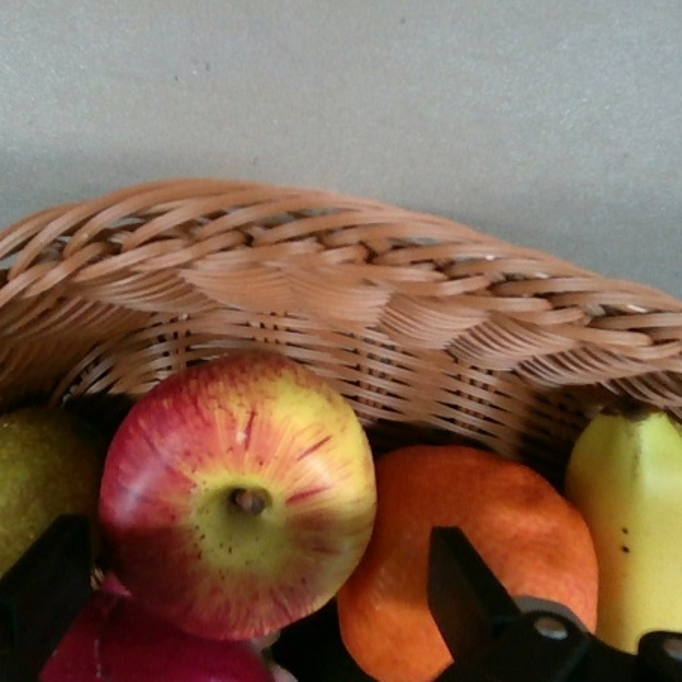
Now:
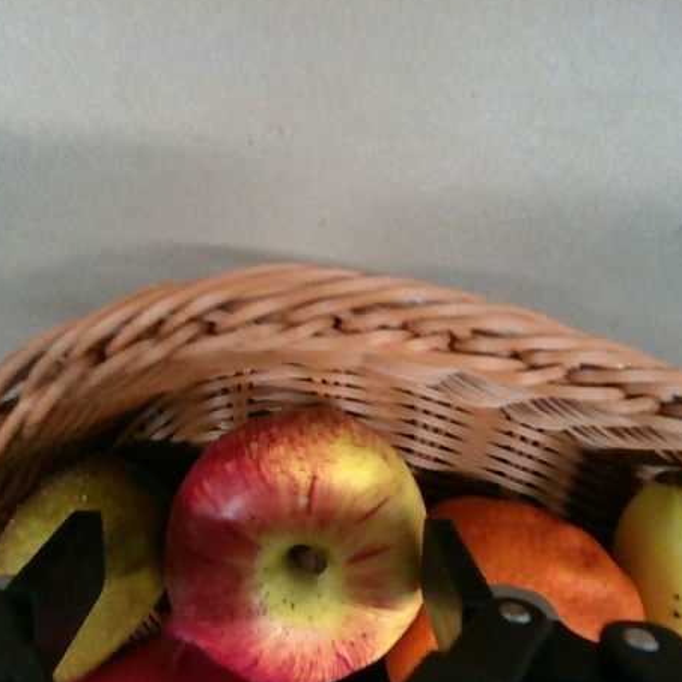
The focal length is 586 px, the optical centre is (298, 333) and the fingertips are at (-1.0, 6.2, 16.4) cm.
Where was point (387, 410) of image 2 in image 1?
[330, 355]
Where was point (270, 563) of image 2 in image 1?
[206, 504]
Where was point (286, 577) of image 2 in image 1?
[224, 519]
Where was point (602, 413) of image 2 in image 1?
[537, 334]
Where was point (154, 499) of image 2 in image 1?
[94, 448]
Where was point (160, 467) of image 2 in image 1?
[100, 419]
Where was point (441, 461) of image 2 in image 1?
[390, 409]
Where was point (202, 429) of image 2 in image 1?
[141, 380]
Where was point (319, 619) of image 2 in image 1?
[257, 563]
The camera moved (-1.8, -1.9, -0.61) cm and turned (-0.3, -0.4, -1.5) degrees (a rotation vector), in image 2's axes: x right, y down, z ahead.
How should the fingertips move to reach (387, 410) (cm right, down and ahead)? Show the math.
In image 1: (330, 355)
Lens distortion: small
With the camera's turn undone = (330, 355) rotated by (0.3, 0.4, 1.5) degrees = (334, 353)
Shift in y = 353 − 410 = -57 px
Pixels from centre = 353 − 333 = 20 px
Depth = (focal length × move down − pixels from centre × move ahead) ÷ shift = (586 × (-1.9) − 20 × (-0.61)) ÷ (-57) = (-1113.4 − (-12.2)) ÷ (-57) = -1101.2 ÷ (-57) = 19.3 cm
Right of the camera = (x − centre x) × depth ÷ focal length = (387 − 298) × 19.3 ÷ 586 = 2.9 cm
Down from the camera = (y − centre y) × depth ÷ focal length = (410 − 333) × 19.3 ÷ 586 = 2.5 cm
From the fingertips = (right, down, depth) − fingertips = (2.9, 2.5, 19.3) − (-1.0, 6.2, 16.4) = (3.9, -3.7, 2.9) cm
Would closing now pinch that exact spot? no
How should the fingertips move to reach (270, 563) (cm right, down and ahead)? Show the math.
In image 1: (206, 504)
Lens distortion: small
With the camera's turn undone = (206, 504) rotated by (0.3, 0.4, 1.5) degrees = (206, 498)
Shift in y = 498 − 563 = -65 px
Pixels from centre = 498 − 333 = 165 px
Depth = (focal length × move down − pixels from centre × move ahead) ÷ shift = (586 × (-1.9) − 165 × (-0.61)) ÷ (-65) = (-1113.4 − (-100.65)) ÷ (-65) = -1012.75 ÷ (-65) = 15.6 cm
Right of the camera = (x − centre x) × depth ÷ focal length = (270 − 298) × 15.6 ÷ 586 = -0.7 cm
Down from the camera = (y − centre y) × depth ÷ focal length = (563 − 333) × 15.6 ÷ 586 = 6.1 cm
From the fingertips = (right, down, depth) − fingertips = (-0.7, 6.1, 15.6) − (-1.0, 6.2, 16.4) = (0.3, -0.1, -0.8) cm
Would closing now pinch that exact spot? yes
